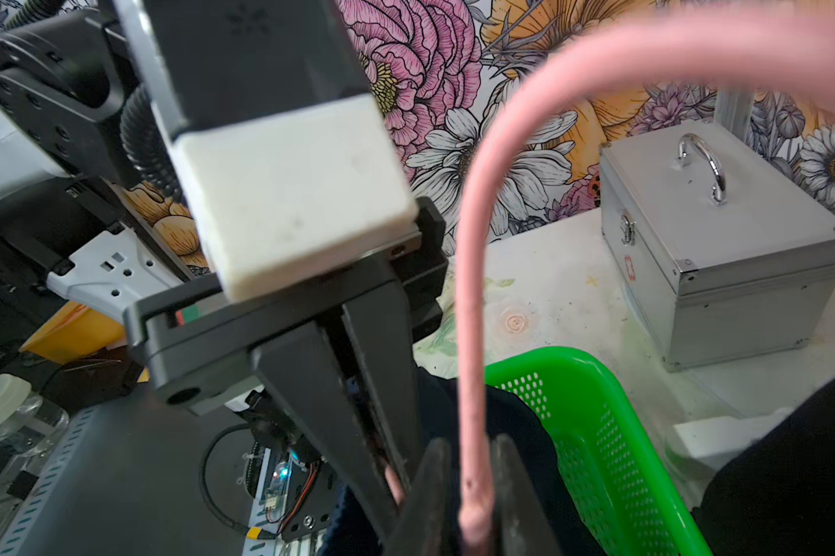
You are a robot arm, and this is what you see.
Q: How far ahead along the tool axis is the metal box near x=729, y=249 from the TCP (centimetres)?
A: It's 26.7 centimetres.
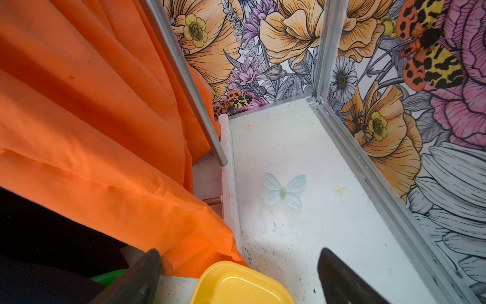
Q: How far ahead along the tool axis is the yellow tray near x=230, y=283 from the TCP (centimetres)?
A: It's 12.7 centimetres.
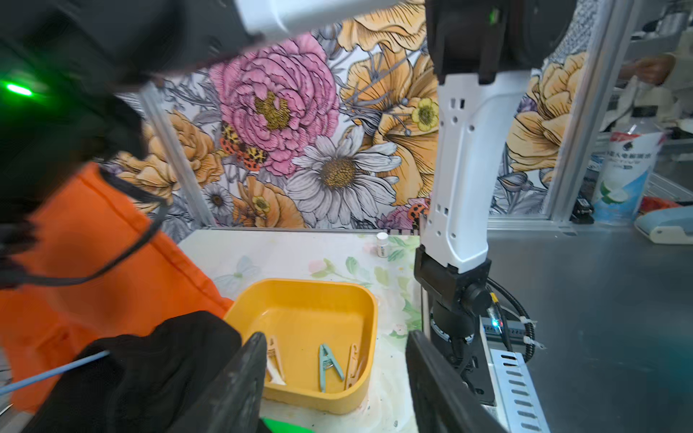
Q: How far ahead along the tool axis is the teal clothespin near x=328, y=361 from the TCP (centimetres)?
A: It's 16.6 centimetres.
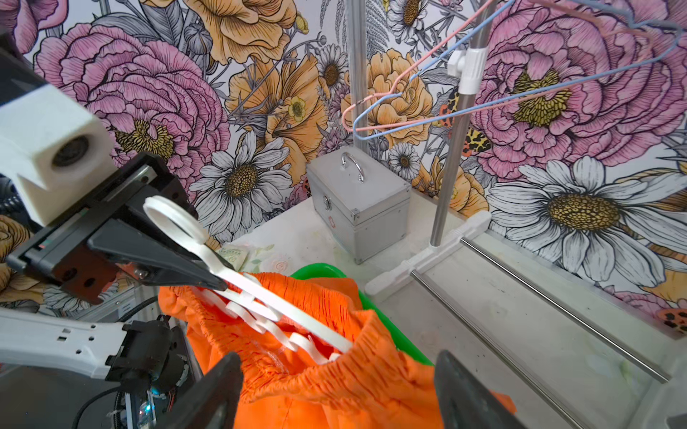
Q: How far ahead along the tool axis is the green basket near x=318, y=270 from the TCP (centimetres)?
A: It's 34.0 centimetres.
